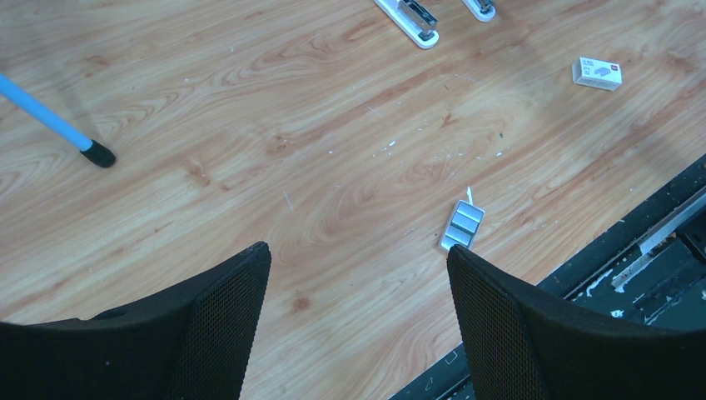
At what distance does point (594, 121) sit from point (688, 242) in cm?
17.2

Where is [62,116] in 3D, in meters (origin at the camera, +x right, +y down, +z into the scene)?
(-0.313, -0.092, 0.374)

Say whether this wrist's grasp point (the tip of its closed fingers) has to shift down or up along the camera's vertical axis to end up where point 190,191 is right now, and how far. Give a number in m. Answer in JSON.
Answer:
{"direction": "up", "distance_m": 0.031}

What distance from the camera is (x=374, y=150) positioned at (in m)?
0.401

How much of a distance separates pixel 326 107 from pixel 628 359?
39.1 centimetres

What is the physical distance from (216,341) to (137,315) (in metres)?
0.027

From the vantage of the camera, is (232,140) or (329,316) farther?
(232,140)

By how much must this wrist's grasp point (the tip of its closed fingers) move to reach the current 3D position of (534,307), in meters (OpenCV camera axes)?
(0.040, 0.005, -0.069)

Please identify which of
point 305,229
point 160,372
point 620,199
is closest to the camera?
point 160,372

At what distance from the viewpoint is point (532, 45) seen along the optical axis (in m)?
0.473

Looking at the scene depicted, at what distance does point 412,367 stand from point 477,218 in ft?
0.527

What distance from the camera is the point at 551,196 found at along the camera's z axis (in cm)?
40.7

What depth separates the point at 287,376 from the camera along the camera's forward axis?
0.323 metres

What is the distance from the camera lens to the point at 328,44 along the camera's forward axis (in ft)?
1.435

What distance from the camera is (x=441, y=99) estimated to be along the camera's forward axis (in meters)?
0.431

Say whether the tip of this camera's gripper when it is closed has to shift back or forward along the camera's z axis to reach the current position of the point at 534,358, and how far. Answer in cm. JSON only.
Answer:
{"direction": "back", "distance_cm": 7.4}

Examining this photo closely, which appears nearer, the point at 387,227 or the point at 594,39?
the point at 387,227

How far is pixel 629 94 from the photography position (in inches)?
18.31

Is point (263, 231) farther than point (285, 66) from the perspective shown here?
No

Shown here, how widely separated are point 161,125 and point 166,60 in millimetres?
84

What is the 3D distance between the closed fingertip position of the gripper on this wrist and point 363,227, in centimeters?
22.4

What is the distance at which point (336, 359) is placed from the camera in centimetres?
33.2

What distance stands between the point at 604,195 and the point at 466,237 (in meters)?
0.185

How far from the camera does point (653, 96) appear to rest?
1.536ft

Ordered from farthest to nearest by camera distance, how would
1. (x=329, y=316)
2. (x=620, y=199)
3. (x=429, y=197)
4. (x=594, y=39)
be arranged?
(x=594, y=39)
(x=620, y=199)
(x=429, y=197)
(x=329, y=316)

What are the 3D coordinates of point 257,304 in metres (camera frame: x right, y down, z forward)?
(-0.038, 0.037, 0.133)

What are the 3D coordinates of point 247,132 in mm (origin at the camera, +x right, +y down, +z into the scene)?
(-122, -77, 391)
